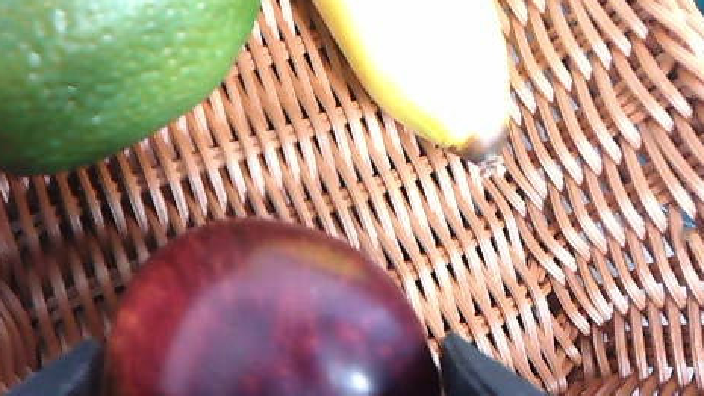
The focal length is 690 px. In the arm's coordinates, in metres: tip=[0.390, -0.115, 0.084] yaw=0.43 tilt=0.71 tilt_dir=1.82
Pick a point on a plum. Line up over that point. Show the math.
Plum: pixel (270, 380)
Spot straight below the gripper: (278, 356)
Error right in the image: about -0.004 m
Error up in the image: about -0.006 m
Image right, in the arm's axes = (cos(yaw), sin(yaw)) = (cos(0.43), sin(0.43)) = (0.909, 0.417)
Image up, in the arm's axes = (-sin(yaw), cos(yaw)) = (-0.417, 0.909)
Move = error right * image right + error up * image up = -0.004 * (0.909, 0.417) + (-0.006) * (-0.417, 0.909) = (-0.001, -0.007) m
Target = tip + move = (0.390, -0.115) + (-0.001, -0.007) = (0.389, -0.122) m
Length of the move = sqrt((-0.001)^2 + (-0.007)^2) = 0.007 m
Already lined up (within 0.02 m)? 0.007 < 0.02, so yes
